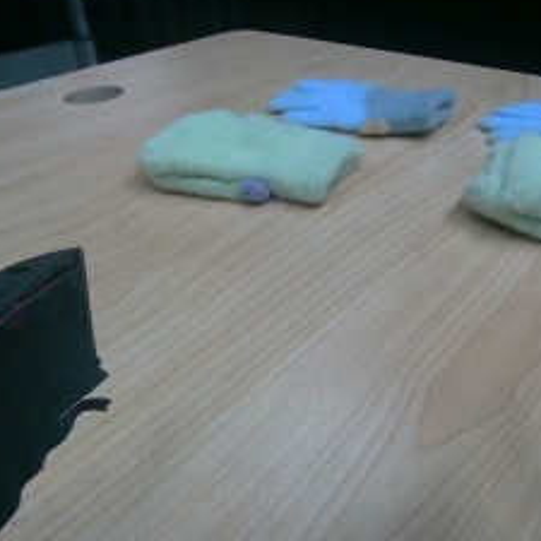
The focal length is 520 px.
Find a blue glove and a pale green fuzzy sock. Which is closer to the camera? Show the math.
Blue glove: at (352, 106), depth ~ 35.9 cm
Pale green fuzzy sock: at (251, 159), depth ~ 27.5 cm
Comparison: 27.5 < 35.9
Closer to the camera: pale green fuzzy sock
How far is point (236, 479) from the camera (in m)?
0.143
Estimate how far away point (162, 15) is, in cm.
169.9
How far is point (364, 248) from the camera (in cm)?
23.4
